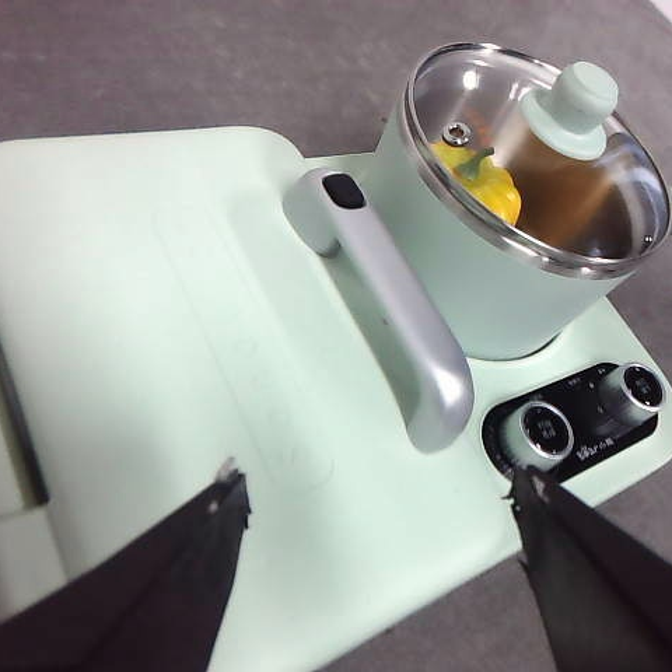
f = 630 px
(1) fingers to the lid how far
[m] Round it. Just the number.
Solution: 0.30
